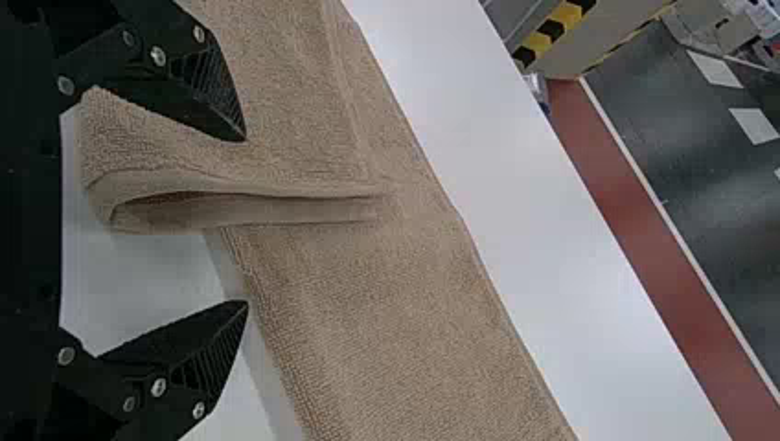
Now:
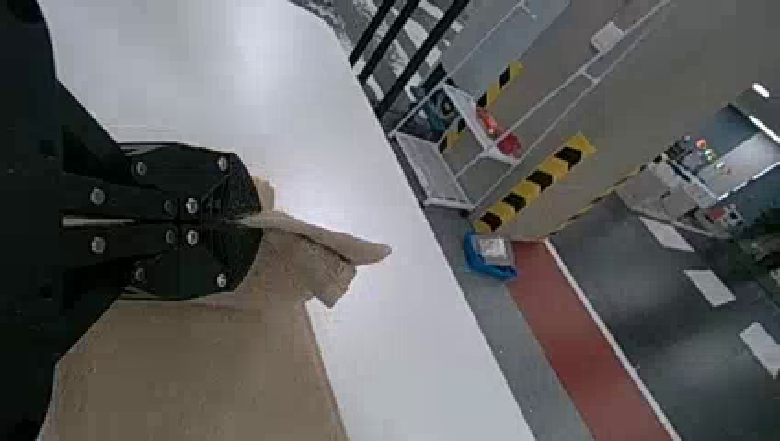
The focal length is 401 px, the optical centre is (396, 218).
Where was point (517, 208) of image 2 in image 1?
[554, 38]
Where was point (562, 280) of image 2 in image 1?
[596, 119]
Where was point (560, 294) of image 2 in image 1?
[593, 133]
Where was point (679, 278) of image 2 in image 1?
[722, 116]
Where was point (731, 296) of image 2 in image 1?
[774, 135]
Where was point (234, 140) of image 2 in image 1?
out of view
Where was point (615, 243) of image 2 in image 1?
[656, 80]
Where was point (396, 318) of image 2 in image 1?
[456, 79]
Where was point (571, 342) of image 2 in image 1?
[601, 179]
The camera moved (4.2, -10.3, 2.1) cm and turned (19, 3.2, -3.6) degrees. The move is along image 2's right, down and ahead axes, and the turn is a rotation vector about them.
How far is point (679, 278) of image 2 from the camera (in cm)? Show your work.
Match in image 1: (722, 116)
Lens distortion: small
Corrected for the turn = (722, 116) rotated by (-19, -3.2, 3.6) degrees = (682, 271)
Shift in y = 271 - 278 = -7 px, too small to triangulate
Depth by eye ~ 506.7 cm
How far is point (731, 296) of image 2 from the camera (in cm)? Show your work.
Match in image 1: (774, 135)
Lens distortion: small
Corrected for the turn = (774, 135) rotated by (-19, -3.2, 3.6) degrees = (733, 292)
Shift in y = 292 - 296 = -4 px, too small to triangulate
Depth by eye ~ 645.7 cm
